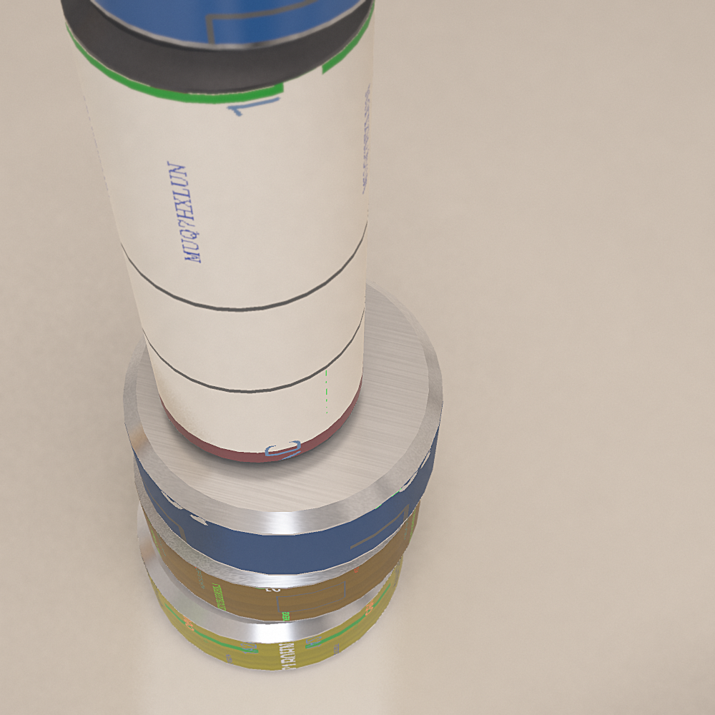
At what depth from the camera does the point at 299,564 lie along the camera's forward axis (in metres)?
0.302

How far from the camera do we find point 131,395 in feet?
0.995

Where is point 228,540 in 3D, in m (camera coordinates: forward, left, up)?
(0.293, 0.033, -0.046)

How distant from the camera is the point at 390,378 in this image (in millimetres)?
306

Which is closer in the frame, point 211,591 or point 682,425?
point 211,591

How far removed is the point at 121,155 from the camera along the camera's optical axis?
0.203 metres

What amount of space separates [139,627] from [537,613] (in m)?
0.130

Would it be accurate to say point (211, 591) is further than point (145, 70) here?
Yes

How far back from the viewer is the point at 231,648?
35.1cm

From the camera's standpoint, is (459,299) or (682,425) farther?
(459,299)

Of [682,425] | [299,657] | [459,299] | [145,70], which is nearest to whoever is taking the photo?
[145,70]

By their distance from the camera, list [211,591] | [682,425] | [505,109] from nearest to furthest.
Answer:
[211,591] < [682,425] < [505,109]

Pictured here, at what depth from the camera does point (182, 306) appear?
0.234 m

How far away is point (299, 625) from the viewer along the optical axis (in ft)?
1.123

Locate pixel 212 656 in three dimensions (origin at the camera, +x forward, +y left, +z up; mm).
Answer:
(366, 46, -94)

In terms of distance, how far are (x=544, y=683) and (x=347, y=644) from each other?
0.210 feet

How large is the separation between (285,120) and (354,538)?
0.455 feet

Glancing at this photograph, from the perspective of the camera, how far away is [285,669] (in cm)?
36.5

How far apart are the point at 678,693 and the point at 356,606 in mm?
109

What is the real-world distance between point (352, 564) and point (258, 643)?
0.047 metres

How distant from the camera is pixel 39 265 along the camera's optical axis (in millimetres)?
455

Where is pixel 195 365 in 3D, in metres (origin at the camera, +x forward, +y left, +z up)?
(0.252, 0.035, -0.002)

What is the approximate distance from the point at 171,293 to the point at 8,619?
0.191m
